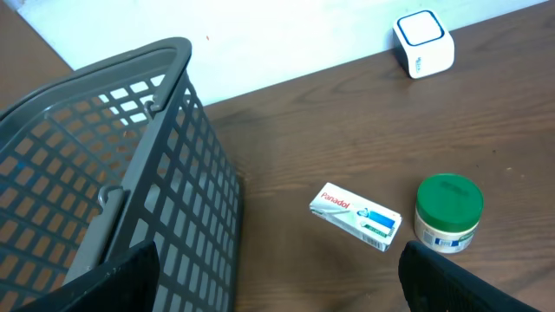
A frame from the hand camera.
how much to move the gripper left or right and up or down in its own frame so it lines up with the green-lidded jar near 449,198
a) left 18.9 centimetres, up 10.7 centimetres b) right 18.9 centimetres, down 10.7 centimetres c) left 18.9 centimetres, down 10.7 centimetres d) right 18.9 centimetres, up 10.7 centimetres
b) right 18.9 centimetres, down 10.7 centimetres
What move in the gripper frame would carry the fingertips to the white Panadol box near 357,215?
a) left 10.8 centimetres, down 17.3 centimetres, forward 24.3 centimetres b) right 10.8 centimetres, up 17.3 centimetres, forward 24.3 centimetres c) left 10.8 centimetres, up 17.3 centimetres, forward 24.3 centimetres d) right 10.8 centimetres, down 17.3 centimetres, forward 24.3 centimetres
d) right 10.8 centimetres, down 17.3 centimetres, forward 24.3 centimetres
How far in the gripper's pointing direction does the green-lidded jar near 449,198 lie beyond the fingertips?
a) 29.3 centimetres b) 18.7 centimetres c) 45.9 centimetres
b) 18.7 centimetres
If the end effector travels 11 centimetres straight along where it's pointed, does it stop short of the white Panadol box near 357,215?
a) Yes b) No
a) Yes
